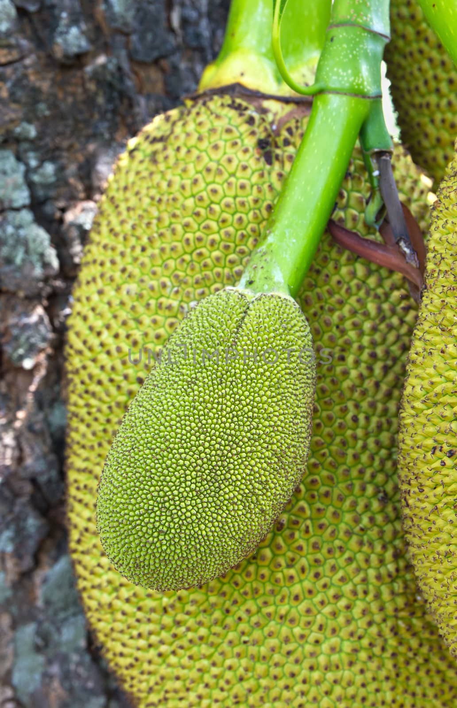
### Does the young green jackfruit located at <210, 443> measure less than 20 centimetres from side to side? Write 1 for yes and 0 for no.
1

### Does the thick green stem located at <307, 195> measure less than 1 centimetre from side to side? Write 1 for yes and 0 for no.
0

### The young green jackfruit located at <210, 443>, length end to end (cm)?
Roughly 12.8 centimetres.

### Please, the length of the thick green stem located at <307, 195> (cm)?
Approximately 9.5 centimetres.

